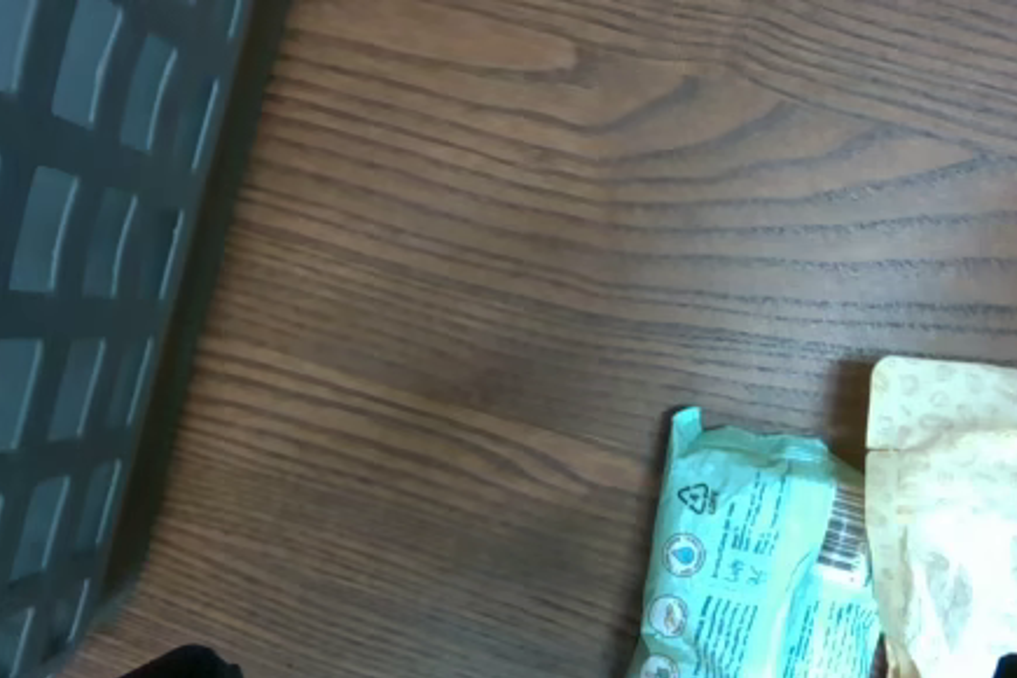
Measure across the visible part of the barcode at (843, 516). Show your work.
Physical span ≈ 2.5 cm
Opposite edges: (843, 485), (843, 569)
Span in the image = 569 − 485 = 84 px
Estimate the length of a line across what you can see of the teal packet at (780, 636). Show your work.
Physical span ≈ 6.9 cm
Opposite edges: (645, 611), (870, 654)
Span in the image = √((870 − 645)² + (654 − 611)²) = 229 px
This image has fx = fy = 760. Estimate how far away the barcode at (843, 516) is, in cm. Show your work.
Distance from the camera = focal length × physical span / span in the image = 760 × 2.5 / 84 = 22.6 cm
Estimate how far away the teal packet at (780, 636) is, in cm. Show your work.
Distance from the camera = focal length × physical span / span in the image = 760 × 6.9 / 229 = 22.9 cm
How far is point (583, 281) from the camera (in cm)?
24.7
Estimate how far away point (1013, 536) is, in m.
0.196
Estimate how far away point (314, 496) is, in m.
0.259
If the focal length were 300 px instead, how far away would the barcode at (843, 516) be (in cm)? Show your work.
Distance from the camera = focal length × physical span / span in the image = 300 × 2.5 / 84 = 8.9 cm
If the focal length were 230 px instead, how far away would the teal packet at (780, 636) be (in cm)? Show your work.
Distance from the camera = focal length × physical span / span in the image = 230 × 6.9 / 229 = 6.9 cm
